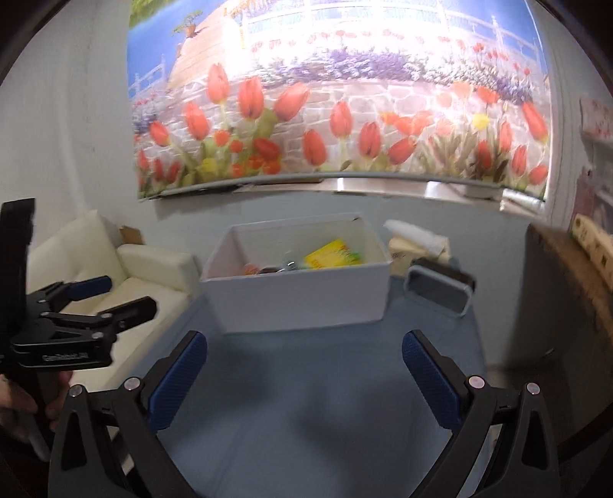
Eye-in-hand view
To fit around the white rectangular box, the fingers should spread 0.279 metres.
The yellow snack packet appears at a camera distance of 0.464 metres.
The real-world distance between the white rectangular box seen at (302, 295) and the yellow snack packet seen at (331, 259) is approximately 0.142 metres.
